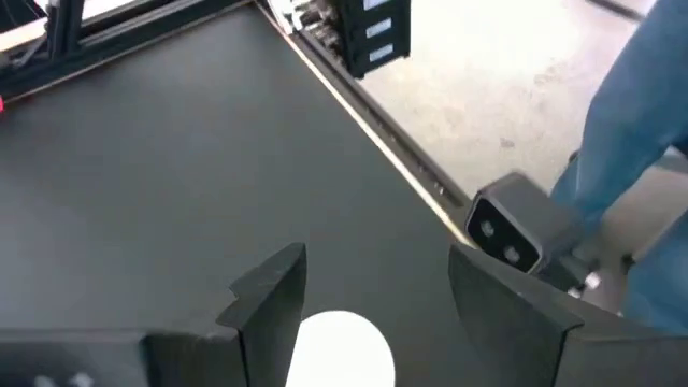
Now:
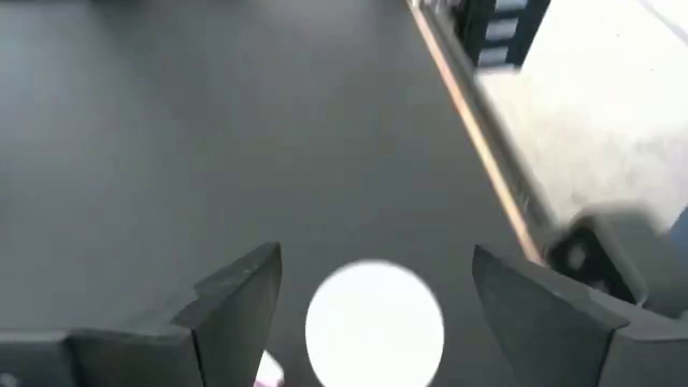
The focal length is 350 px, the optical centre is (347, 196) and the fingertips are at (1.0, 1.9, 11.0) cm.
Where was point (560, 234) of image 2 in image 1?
[470, 211]
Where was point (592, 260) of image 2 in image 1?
[499, 228]
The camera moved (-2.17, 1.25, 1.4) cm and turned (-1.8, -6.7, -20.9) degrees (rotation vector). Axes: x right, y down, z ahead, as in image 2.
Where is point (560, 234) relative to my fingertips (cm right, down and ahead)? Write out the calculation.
In image 1: (470, 211)
Lens distortion: small
With the camera's turn undone = (470, 211) rotated by (1.8, 6.7, 20.9) degrees = (504, 253)
Disparity in x = 504 - 560 = -56 px
Pixels from centre = 504 - 347 = 157 px
Depth = (focal length * move right - pixels from centre * move ahead) / disparity = (350 * (-2.17) - 157 * 1.4) / (-56) = (-759.5 - 219.8) / (-56) = -979.3 / (-56) = 17.5 cm
Right of the camera ≈ 10.8 cm
Down from the camera ≈ 1.9 cm
From the fingertips = (right, down, depth) - fingertips = (10.8, 1.9, 17.5) - (1.0, 1.9, 11.0) = (9.8, 0.0, 6.5) cm
Between the fingers? no
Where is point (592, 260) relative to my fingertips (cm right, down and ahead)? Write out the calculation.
In image 1: (499, 228)
Lens distortion: small
With the camera's turn undone = (499, 228) rotated by (1.8, 6.7, 20.9) degrees = (528, 281)
Disparity in x = 528 - 592 = -64 px
Pixels from centre = 528 - 347 = 181 px
Depth = (focal length * move right - pixels from centre * move ahead) / disparity = (350 * (-2.17) - 181 * 1.4) / (-64) = (-759.5 - 253.4) / (-64) = -1012.9 / (-64) = 15.8 cm
Right of the camera ≈ 11.3 cm
Down from the camera ≈ 2.9 cm
From the fingertips = (right, down, depth) - fingertips = (11.3, 2.9, 15.8) - (1.0, 1.9, 11.0) = (10.3, 1.0, 4.8) cm
Between the fingers? no
